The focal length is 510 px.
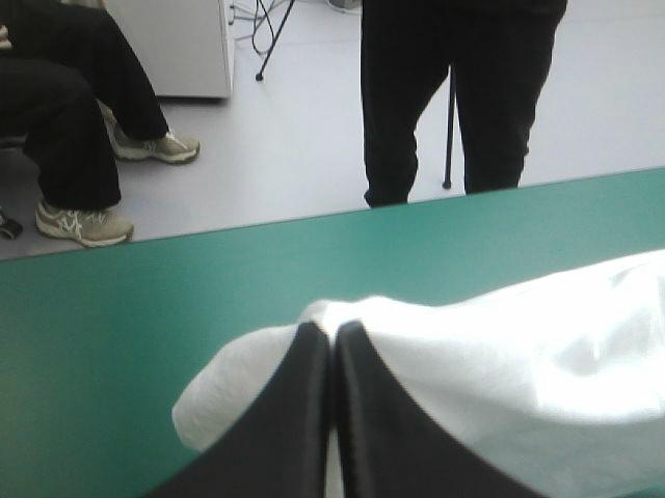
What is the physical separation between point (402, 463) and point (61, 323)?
542mm

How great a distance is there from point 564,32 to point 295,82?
1309 millimetres

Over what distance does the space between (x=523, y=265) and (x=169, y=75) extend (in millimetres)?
1516

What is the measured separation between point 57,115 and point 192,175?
569 millimetres

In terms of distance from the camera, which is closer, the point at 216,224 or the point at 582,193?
the point at 582,193

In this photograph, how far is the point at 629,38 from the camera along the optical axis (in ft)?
7.90

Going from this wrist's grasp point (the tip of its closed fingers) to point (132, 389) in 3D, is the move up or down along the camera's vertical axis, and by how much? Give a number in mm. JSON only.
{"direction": "down", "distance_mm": 126}

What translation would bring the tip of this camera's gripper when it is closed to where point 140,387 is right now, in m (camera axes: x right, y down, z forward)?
(-0.180, 0.125, 0.371)

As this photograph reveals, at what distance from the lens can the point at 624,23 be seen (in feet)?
8.19

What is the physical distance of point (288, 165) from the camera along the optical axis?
1.74m

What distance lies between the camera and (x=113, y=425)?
468mm

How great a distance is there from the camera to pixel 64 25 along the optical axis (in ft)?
3.95

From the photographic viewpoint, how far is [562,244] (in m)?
0.65

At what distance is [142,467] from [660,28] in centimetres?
294.2

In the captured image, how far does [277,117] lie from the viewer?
1.88m

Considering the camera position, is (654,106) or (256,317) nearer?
(256,317)

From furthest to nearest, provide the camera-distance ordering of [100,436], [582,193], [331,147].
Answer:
1. [331,147]
2. [582,193]
3. [100,436]

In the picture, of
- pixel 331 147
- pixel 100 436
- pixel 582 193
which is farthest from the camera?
pixel 331 147

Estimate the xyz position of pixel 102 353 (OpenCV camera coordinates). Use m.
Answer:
(-0.222, 0.128, 0.509)

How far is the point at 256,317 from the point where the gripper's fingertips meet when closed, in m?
0.44

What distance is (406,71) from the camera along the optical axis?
3.325ft

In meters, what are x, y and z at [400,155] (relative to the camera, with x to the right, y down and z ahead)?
(0.171, -0.162, 1.216)

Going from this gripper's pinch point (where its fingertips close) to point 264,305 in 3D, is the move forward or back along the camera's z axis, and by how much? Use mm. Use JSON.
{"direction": "forward", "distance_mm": 437}

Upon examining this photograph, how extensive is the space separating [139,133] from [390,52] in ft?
2.93

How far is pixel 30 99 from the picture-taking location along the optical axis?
1.08 metres

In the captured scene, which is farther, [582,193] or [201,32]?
[201,32]

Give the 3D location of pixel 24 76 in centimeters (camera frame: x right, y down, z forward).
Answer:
(-62.5, -30.4, 106.9)
